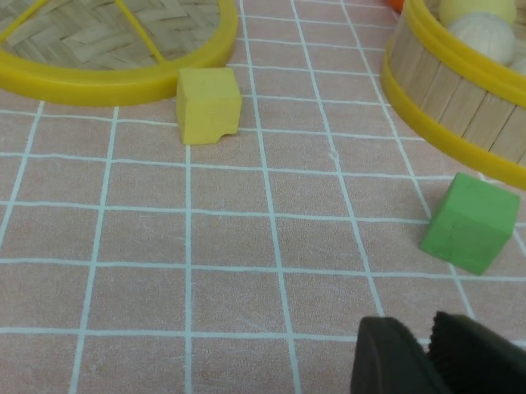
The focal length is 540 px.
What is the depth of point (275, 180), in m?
0.329
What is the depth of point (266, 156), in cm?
34.4
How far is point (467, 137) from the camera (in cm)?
35.1
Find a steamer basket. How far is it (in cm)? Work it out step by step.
Position in the image: (503, 123)
Edges: (457, 159), (515, 73)
Size in the image = √((515 - 457)² + (159 - 73)²) = 104 px
Real size ≈ 6.4 cm
Distance = focal length × real size / size in the image = 540 × 6.4 / 104 = 33.2 cm
